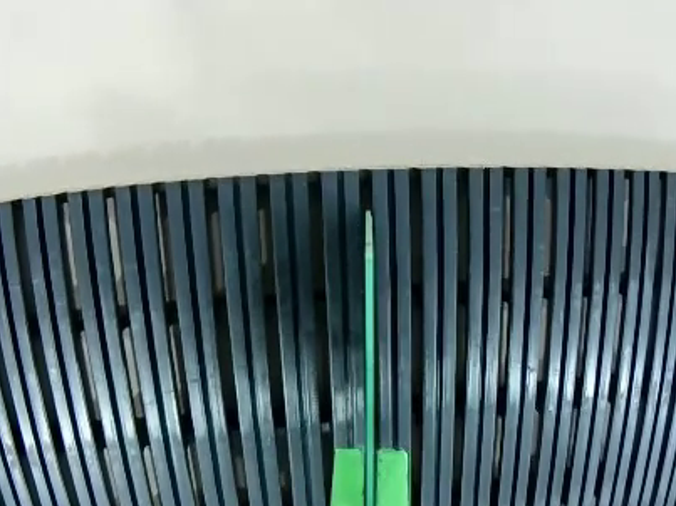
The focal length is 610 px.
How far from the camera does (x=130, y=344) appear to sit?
0.188 m

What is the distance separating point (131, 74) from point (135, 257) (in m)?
0.064

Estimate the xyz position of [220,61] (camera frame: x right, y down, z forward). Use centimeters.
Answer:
(-4.0, -6.6, 19.5)

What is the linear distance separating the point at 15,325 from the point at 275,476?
10.4cm

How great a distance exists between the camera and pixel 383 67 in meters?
0.202

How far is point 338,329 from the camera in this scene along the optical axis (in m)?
0.194

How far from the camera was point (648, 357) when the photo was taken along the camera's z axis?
0.213 metres

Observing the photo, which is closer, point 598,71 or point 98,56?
point 98,56

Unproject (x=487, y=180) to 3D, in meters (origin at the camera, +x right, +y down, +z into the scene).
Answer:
(0.049, -0.025, 0.193)

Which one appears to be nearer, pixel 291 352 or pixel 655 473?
pixel 291 352

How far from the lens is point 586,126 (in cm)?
21.4

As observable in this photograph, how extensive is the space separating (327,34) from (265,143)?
0.043 meters

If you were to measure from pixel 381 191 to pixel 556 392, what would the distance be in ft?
0.325

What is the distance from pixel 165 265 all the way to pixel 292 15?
0.094 meters

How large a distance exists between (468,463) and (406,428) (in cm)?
3.0

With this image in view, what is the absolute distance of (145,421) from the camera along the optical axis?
194mm

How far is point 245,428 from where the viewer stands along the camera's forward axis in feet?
0.642

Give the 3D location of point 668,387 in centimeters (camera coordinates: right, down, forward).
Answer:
(13.4, 5.2, 21.3)

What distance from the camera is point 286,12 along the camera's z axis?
0.194m

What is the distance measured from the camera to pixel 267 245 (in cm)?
19.0

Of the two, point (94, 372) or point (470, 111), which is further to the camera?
point (470, 111)
